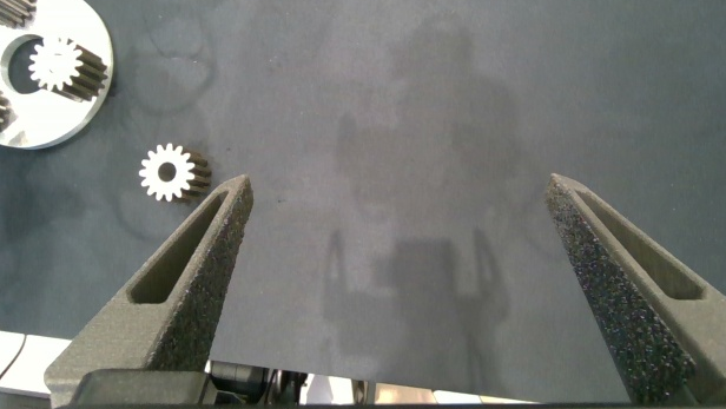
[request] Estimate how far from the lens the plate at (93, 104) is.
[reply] approximately 30.5 cm
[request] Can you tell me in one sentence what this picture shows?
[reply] A robot gripper's two open jaws hang over a dark work surface, with a small loose gear and a pale disc holding more gears at the left.
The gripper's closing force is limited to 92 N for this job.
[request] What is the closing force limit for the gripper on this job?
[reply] The gripper's closing force is limited to 92 N.
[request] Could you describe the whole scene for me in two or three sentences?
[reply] The view looks down on a dark grey work surface between two rough, textured gripper jaws with slots in them. A small toothed gear stands by itself near the left jaw, and a round pale plate carrying similar gears is partly visible in the upper left corner. Soft shadows fall across the middle of the surface, and some cables and equipment can be seen along the bottom edge.
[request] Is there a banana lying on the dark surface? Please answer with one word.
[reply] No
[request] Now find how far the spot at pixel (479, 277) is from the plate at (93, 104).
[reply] approximately 32.8 cm
